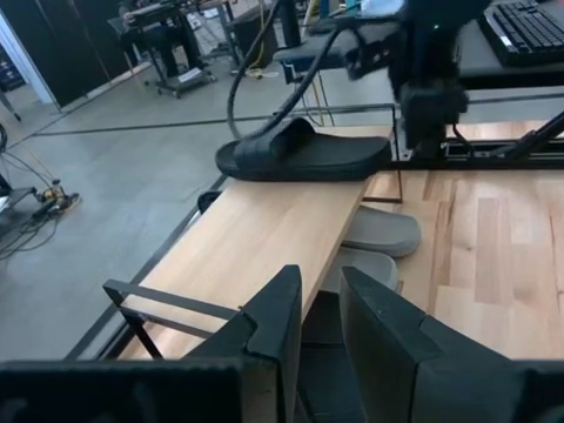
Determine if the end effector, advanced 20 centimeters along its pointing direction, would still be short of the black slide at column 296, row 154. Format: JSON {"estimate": true}
